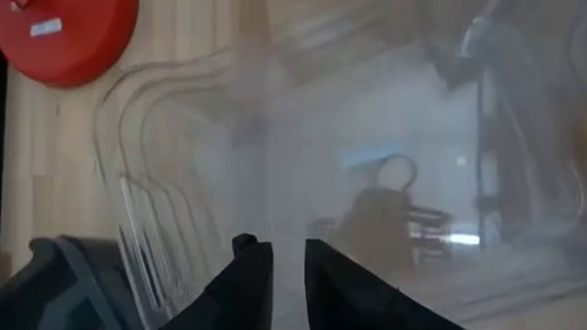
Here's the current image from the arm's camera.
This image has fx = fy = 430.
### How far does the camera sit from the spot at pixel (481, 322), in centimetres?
Somewhere near 31.8 cm.

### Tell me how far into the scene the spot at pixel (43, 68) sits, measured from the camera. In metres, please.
The camera is 0.382 m from the spot at pixel (43, 68).

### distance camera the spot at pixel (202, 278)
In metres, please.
The depth is 0.355 m.

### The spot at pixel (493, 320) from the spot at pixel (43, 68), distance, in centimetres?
roughly 43.7 cm

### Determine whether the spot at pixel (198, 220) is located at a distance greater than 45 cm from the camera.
no

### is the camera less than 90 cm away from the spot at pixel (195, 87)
yes

